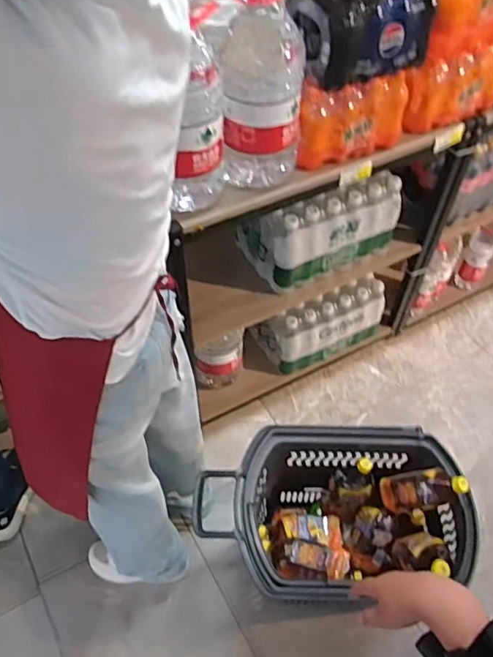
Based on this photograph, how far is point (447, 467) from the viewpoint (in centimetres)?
121.9

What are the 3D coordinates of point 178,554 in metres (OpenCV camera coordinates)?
(-0.177, 0.586, 1.338)

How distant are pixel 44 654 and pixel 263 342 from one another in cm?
109.6

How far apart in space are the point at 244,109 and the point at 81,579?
3.985 ft

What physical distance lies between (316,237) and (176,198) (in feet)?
1.417

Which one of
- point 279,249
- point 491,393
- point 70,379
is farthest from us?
point 491,393

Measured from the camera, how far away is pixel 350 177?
1.254 m

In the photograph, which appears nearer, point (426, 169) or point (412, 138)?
point (412, 138)

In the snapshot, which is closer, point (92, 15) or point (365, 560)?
point (92, 15)

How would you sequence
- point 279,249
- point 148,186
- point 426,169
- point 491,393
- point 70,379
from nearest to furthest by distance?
point 148,186
point 70,379
point 279,249
point 426,169
point 491,393

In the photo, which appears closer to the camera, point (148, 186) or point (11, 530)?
point (148, 186)

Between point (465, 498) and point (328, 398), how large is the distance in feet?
2.376

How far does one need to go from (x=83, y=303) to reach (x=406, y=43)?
0.852 meters

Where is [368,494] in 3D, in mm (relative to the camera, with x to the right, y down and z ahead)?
(301, 412, 1294)

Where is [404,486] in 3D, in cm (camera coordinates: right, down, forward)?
(35.6, 35.7, 118.7)

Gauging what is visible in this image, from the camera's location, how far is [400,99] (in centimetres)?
119.4

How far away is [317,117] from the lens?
1.129 m

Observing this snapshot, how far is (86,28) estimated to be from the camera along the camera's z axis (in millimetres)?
431

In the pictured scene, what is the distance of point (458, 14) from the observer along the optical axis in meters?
1.119

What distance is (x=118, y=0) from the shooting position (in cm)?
45.8

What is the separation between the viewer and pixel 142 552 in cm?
123.0

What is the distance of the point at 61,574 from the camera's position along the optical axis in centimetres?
138.5

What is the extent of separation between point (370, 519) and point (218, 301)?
2.294 ft
